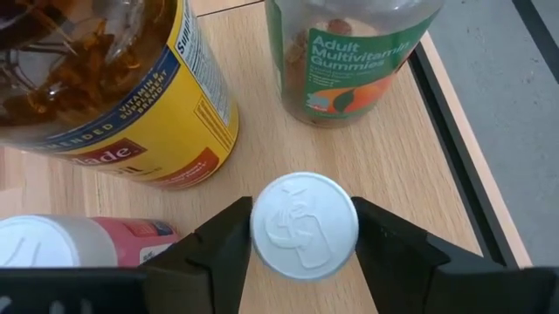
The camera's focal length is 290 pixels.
Which direction, right or left in the image, do you nudge the white-capped bottle at (304, 224) to move it nearer the amber bottle at (106, 87)?
left
In OpenGL-style texture coordinates with v = 0 at the bottom of the image, which has the smaller v, the amber bottle at (106, 87) or the white-capped bottle at (304, 224)?
the white-capped bottle
Scanning the photo from the right edge inward, does the amber bottle at (106, 87) show up earlier than the white-capped bottle at (304, 224)?
no
